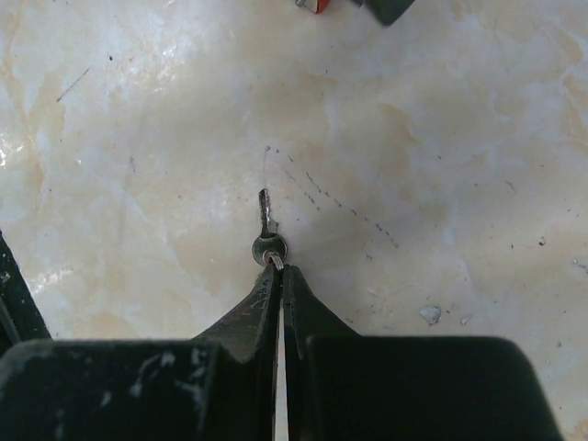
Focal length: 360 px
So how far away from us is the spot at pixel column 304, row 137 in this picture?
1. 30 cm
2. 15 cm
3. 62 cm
2.
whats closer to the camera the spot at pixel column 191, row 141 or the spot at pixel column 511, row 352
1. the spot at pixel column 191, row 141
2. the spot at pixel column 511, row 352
2.
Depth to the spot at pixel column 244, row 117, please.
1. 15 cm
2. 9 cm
1.
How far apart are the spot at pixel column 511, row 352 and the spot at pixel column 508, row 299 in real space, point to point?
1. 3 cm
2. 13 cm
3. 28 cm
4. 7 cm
2.
